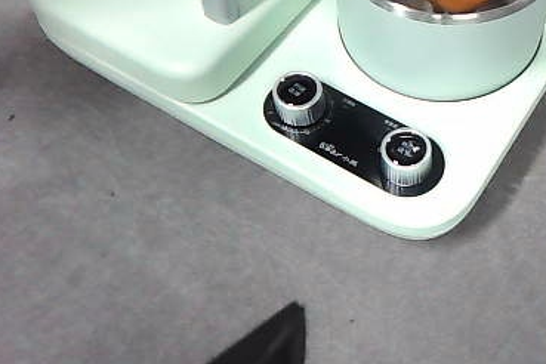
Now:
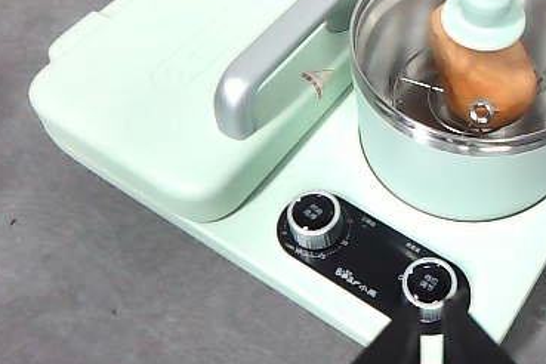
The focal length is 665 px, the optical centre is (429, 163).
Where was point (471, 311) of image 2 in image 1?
[445, 176]
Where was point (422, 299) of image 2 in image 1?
[400, 163]
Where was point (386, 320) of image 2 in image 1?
[367, 185]
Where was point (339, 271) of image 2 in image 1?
[322, 145]
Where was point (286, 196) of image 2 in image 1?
[272, 77]
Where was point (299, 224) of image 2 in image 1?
[284, 101]
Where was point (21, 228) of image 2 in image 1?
[20, 123]
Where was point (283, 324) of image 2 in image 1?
[272, 202]
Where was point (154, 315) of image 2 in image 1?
[151, 197]
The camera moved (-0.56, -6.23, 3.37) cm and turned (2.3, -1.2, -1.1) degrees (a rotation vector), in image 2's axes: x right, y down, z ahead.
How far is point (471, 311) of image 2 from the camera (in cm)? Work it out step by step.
Same point in image 1: (445, 176)
Lens distortion: small
Corrected for the turn = (445, 176) rotated by (-2.3, 1.2, 1.1) degrees = (458, 203)
Parallax in y = 203 - 311 = -108 px
Pixels from centre = 203 - 163 = 40 px
Depth = (focal length * move down - pixels from centre * move ahead) / parallax = (665 * (-6.23) - 40 * 3.37) / (-108) = (-4142.95 - 134.8) / (-108) = -4277.75 / (-108) = 39.6 cm
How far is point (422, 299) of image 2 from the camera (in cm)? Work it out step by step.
Same point in image 1: (400, 163)
Lens distortion: small
Corrected for the turn = (400, 163) rotated by (-2.3, 1.2, 1.1) degrees = (414, 189)
Parallax in y = 189 - 299 = -110 px
Pixels from centre = 189 - 163 = 26 px
Depth = (focal length * move down - pixels from centre * move ahead) / parallax = (665 * (-6.23) - 26 * 3.37) / (-110) = (-4142.95 - 87.62) / (-110) = -4230.57 / (-110) = 38.5 cm
